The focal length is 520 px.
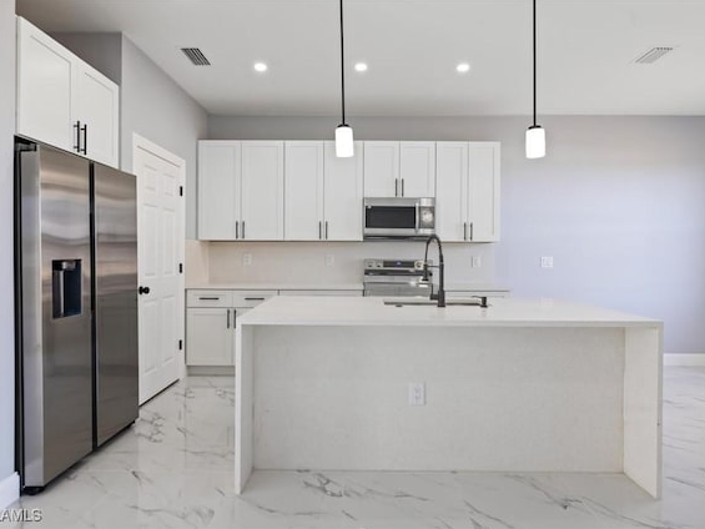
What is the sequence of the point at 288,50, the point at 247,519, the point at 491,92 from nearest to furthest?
1. the point at 247,519
2. the point at 288,50
3. the point at 491,92

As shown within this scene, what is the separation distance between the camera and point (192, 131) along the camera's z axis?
488 centimetres

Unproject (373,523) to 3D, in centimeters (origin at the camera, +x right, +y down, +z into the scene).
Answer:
(9, 108, 215)

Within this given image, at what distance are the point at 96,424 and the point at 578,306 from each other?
8.79 ft

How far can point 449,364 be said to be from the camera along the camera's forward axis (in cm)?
267

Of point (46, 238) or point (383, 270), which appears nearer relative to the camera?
point (46, 238)

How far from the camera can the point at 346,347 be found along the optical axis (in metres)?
2.68

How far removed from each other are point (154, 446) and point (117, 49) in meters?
2.54

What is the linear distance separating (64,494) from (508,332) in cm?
226

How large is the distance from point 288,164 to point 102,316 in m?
2.63

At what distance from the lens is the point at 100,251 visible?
9.24ft

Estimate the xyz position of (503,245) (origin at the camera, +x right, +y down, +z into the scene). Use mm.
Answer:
(1573, -201, 5385)

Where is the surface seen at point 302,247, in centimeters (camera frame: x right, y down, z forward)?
(-52, -17, 538)

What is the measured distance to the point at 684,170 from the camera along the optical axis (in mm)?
5334

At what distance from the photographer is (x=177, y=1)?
3.00m

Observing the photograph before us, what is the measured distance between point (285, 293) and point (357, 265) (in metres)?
0.94

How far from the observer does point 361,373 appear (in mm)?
2684

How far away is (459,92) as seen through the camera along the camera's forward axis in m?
4.60

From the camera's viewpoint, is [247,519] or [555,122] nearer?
[247,519]

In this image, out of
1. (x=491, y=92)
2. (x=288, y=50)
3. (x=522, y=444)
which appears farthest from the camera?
(x=491, y=92)

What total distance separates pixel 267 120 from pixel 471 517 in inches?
169

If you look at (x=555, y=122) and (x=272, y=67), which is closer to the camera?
(x=272, y=67)

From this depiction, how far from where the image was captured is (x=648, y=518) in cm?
219
